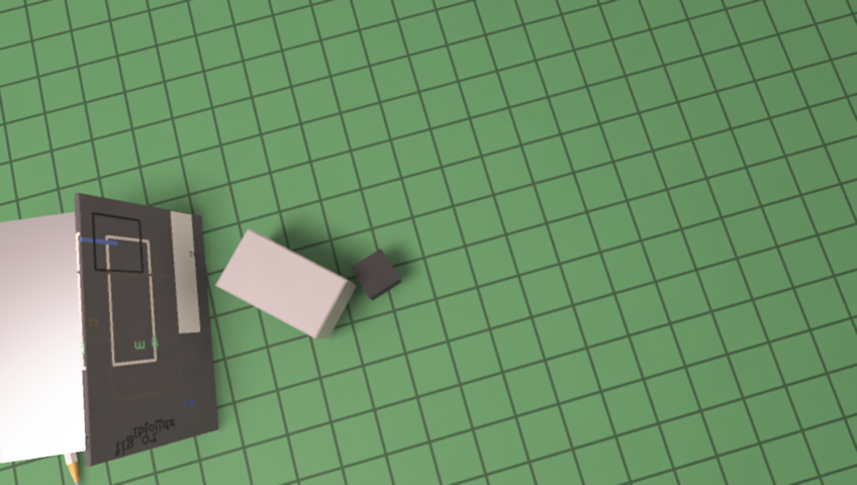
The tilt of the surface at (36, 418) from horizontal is 0°.
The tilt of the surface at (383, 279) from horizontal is 0°.
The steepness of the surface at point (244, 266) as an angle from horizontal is 0°.
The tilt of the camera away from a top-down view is 10°.
